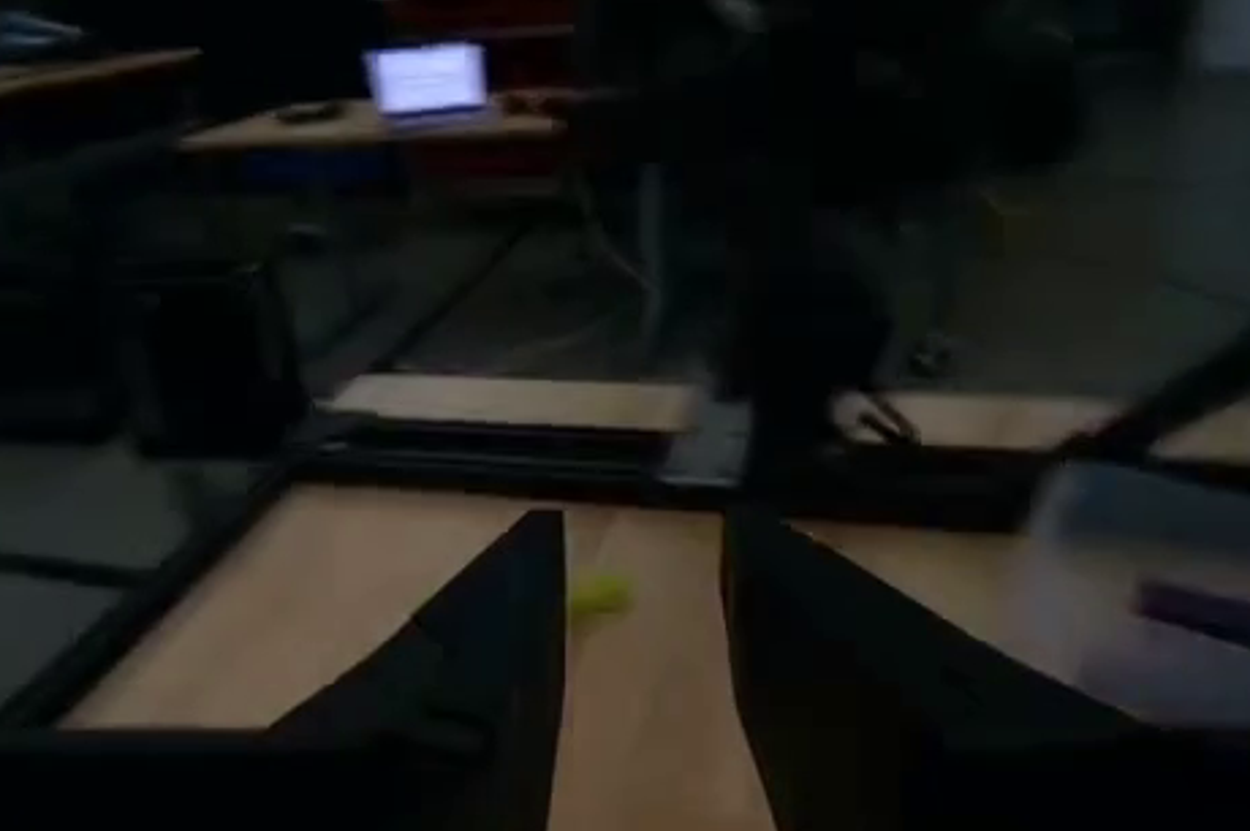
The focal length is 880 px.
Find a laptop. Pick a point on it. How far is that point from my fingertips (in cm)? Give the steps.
Where the fingertips would meet: at (639, 552), depth: about 11.0 cm
Laptop: at (427, 80), depth: about 265.5 cm
Forward = object depth - fingertip depth = 265.5 - 11.0 = 254.5 cm
Right of the fingertips: about -40.1 cm
Down from the fingertips: about -98.4 cm
Total distance = sqrt(forward^2 + right^2 + down^2) = sqrt(254.5^2 + (-40.1)^2 + (-98.4)^2) = 275.8 cm
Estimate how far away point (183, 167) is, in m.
3.452
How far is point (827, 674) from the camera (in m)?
0.072
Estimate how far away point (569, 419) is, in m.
0.692
